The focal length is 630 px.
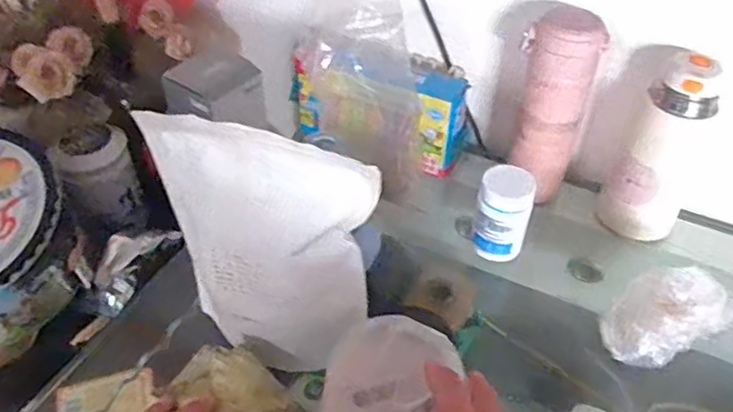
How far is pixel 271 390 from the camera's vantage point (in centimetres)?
51.4

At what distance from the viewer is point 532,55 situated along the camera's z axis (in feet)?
2.012

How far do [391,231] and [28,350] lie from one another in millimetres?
475

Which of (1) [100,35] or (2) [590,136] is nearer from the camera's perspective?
(2) [590,136]

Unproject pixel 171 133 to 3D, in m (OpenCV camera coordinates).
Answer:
(-0.135, -0.050, 0.437)

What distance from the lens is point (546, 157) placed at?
0.666m

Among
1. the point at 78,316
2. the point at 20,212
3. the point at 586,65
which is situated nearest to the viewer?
the point at 586,65

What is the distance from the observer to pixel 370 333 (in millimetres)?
424

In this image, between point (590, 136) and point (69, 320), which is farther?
point (69, 320)

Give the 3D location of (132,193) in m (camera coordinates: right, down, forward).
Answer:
(-0.323, -0.017, 0.872)

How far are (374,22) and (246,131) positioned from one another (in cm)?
23.3

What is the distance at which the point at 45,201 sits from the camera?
0.712 m

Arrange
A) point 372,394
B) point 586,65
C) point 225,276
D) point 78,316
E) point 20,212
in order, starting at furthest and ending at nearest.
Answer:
point 78,316
point 20,212
point 586,65
point 225,276
point 372,394

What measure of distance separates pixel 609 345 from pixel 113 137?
2.143ft

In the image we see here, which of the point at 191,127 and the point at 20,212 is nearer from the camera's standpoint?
the point at 191,127

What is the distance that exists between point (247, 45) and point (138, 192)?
0.258 metres

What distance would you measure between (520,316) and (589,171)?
280 mm

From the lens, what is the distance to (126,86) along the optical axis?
34.48 inches

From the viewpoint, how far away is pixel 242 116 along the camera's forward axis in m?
0.685

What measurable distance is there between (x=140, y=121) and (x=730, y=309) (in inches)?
19.07

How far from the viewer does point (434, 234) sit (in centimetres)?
79.4

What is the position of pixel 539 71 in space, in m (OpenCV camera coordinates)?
(0.169, -0.131, 0.616)

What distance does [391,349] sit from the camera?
42.1 cm
